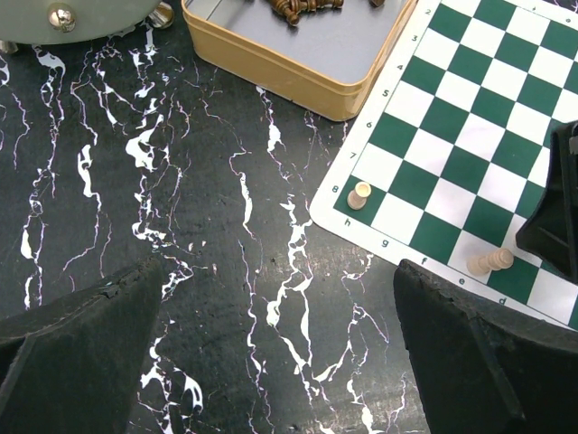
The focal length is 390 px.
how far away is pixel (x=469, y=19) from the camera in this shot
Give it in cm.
41.1 centimetres
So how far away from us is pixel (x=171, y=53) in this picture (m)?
0.392 metres
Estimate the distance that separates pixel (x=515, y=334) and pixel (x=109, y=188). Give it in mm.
351 millimetres
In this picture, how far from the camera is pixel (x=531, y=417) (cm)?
6.8 centimetres
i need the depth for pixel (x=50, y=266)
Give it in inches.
13.1 inches
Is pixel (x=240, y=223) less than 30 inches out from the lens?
Yep
